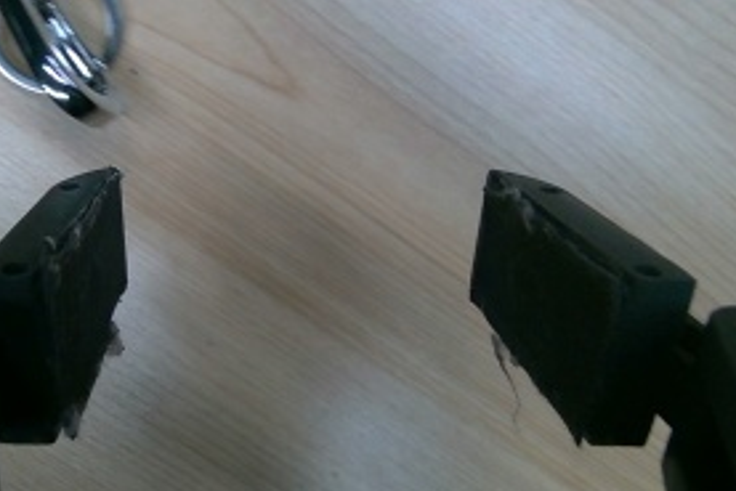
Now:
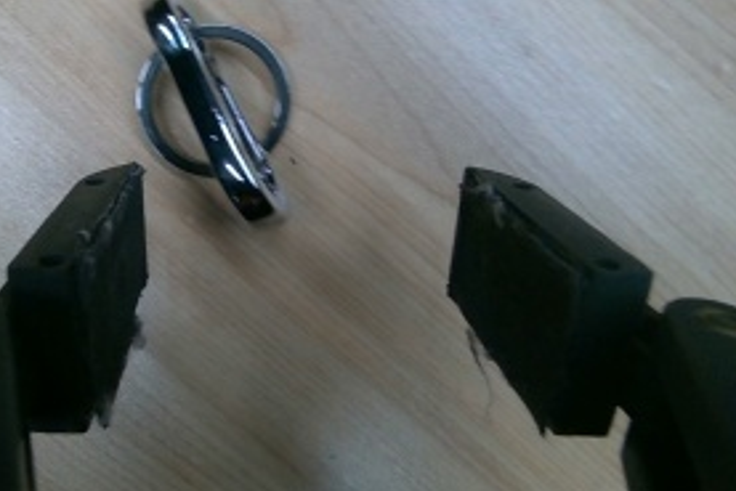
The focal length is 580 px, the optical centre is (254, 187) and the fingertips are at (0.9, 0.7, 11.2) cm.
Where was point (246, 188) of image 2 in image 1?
[71, 92]
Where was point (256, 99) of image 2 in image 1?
[90, 19]
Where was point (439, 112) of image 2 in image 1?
[262, 11]
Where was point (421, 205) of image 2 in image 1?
[257, 98]
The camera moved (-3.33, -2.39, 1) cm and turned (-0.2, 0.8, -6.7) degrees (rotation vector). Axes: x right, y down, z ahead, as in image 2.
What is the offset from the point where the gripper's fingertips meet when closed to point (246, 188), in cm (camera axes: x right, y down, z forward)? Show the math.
Same point in image 1: (71, 92)
Lens distortion: small
Corrected for the turn = (71, 92) rotated by (0.2, -0.8, 6.7) degrees = (74, 68)
Shift in x = 74 - 246 = -172 px
Pixels from centre = 74 - 254 = -180 px
Depth = (focal length · move right - pixels from centre · move ahead) / shift = (580 · (-3.33) - (-180) · 1) / (-172) = (-1931.4 - (-180)) / (-172) = -1751.4 / (-172) = 10.2 cm
Right of the camera = (x - centre x) · depth / focal length = (246 - 254) · 10.2 / 580 = -0.1 cm
Down from the camera = (y - centre y) · depth / focal length = (188 - 187) · 10.2 / 580 = 0.0 cm
From the fingertips = (right, down, depth) - fingertips = (-0.1, 0.0, 10.2) - (0.9, 0.7, 11.2) = (-1.0, -0.7, -1.0) cm
Is that point where the fingertips would close? yes
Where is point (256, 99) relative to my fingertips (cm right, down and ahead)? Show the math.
Same point in image 1: (90, 19)
Lens distortion: small
Corrected for the turn = (90, 19) rotated by (0.2, -0.8, 6.7) degrees = (102, -2)
Shift in x = 102 - 256 = -154 px
Pixels from centre = 102 - 254 = -152 px
Depth = (focal length · move right - pixels from centre · move ahead) / shift = (580 · (-3.33) - (-152) · 1) / (-154) = (-1931.4 - (-152)) / (-154) = -1779.4 / (-154) = 11.6 cm
Right of the camera = (x - centre x) · depth / focal length = (256 - 254) · 11.6 / 580 = 0.0 cm
Down from the camera = (y - centre y) · depth / focal length = (99 - 187) · 11.6 / 580 = -1.8 cm
From the fingertips = (right, down, depth) - fingertips = (0.0, -1.8, 11.6) - (0.9, 0.7, 11.2) = (-0.9, -2.5, 0.4) cm
Is that point where the fingertips would close? no
